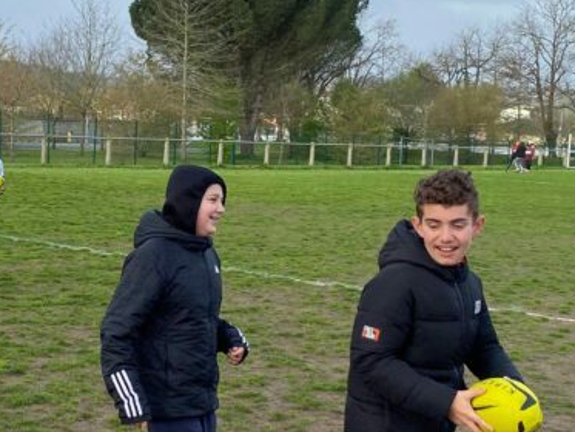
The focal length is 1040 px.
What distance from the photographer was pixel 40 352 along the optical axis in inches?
316

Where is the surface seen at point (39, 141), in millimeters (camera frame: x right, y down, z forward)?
(-9985, -3013, 40880)

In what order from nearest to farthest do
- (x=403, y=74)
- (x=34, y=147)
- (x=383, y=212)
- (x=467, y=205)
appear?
1. (x=467, y=205)
2. (x=383, y=212)
3. (x=34, y=147)
4. (x=403, y=74)

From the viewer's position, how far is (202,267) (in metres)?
3.73

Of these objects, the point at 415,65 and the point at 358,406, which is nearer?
the point at 358,406

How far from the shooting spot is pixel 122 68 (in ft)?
167

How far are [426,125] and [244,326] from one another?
5446 centimetres

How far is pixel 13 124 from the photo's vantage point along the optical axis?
42.0 meters

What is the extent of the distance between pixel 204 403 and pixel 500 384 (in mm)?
1055

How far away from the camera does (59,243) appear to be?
14.8 metres

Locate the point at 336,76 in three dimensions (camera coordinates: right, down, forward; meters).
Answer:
(2.91, -8.52, 63.69)

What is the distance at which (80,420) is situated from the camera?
634 cm

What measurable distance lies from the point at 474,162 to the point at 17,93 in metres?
27.7

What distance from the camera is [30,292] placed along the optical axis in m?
10.6

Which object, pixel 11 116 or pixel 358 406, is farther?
pixel 11 116

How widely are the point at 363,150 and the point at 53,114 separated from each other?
17.2 meters

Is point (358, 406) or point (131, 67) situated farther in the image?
point (131, 67)

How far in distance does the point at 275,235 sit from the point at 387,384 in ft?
46.1

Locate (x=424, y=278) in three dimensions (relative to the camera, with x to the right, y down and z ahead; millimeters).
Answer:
(421, 193, 3297)

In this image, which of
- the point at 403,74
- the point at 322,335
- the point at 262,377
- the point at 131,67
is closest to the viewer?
the point at 262,377

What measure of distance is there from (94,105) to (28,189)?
2655 cm

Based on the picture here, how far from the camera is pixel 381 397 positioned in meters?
3.32

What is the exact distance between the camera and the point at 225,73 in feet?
193
